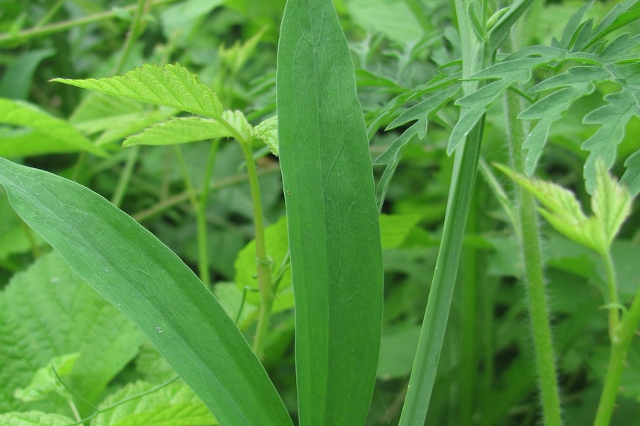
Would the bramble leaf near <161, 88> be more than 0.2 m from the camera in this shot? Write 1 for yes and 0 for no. 1
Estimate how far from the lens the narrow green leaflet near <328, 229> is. Approx. 22.8 cm
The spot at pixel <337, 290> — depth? Approx. 22.9 cm
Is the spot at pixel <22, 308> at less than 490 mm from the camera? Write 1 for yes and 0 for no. 1
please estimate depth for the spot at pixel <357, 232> Approx. 22.9 cm
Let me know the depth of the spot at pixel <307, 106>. Approx. 22.9 cm
